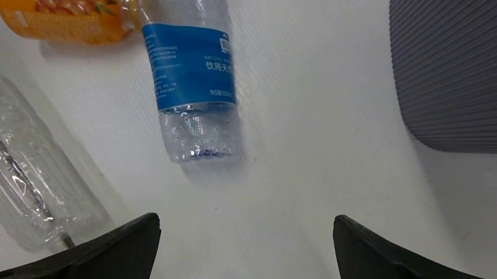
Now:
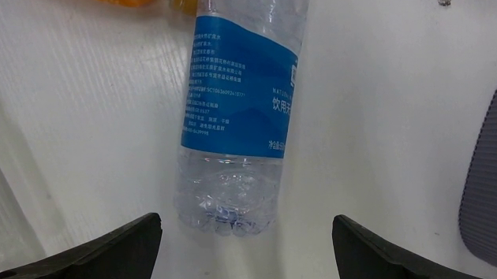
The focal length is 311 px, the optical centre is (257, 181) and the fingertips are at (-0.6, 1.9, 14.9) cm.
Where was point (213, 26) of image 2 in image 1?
[150, 30]
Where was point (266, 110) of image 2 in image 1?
[202, 71]
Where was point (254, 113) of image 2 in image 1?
[192, 74]
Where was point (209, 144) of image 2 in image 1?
[168, 102]
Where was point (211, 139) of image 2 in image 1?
[168, 98]
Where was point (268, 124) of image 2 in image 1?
[206, 79]
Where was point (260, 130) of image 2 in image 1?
[200, 84]
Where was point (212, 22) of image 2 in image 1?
[149, 27]
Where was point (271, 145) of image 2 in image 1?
[213, 92]
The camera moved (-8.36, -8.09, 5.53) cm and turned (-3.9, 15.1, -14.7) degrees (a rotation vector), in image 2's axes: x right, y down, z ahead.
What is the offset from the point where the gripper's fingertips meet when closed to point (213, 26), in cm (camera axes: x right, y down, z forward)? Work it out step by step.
Same point in image 1: (150, 30)
Lens distortion: small
Corrected for the turn = (150, 30) rotated by (3.9, -15.1, 14.7) degrees = (96, -56)
Disparity in x = 96 - 213 = -117 px
Pixels from centre = 96 - 257 = -161 px
Depth = (focal length × move right - pixels from centre × move ahead) / disparity = (311 × (-8.36) - (-161) × 5.53) / (-117) = (-2599.96 - (-890.33)) / (-117) = -1709.63 / (-117) = 14.6 cm
Right of the camera = (x - centre x) × depth / focal length = (213 - 257) × 14.6 / 311 = -2.1 cm
Down from the camera = (y - centre y) × depth / focal length = (26 - 181) × 14.6 / 311 = -7.3 cm
Offset = (right, down, depth) - fingertips = (-2.1, -7.3, 14.6) - (-0.6, 1.9, 14.9) = (-1.5, -9.2, -0.3) cm
Between the fingers? no
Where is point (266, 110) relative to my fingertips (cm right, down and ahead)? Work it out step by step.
Same point in image 1: (202, 71)
Lens distortion: small
Corrected for the turn = (202, 71) rotated by (3.9, -15.1, 14.7) degrees = (146, 15)
Disparity in x = 146 - 266 = -120 px
Pixels from centre = 146 - 257 = -111 px
Depth = (focal length × move right - pixels from centre × move ahead) / disparity = (311 × (-8.36) - (-111) × 5.53) / (-120) = (-2599.96 - (-613.83)) / (-120) = -1986.13 / (-120) = 16.6 cm
Right of the camera = (x - centre x) × depth / focal length = (266 - 257) × 16.6 / 311 = 0.5 cm
Down from the camera = (y - centre y) × depth / focal length = (110 - 181) × 16.6 / 311 = -3.8 cm
Offset = (right, down, depth) - fingertips = (0.5, -3.8, 16.6) - (-0.6, 1.9, 14.9) = (1.1, -5.7, 1.7) cm
Between the fingers? no
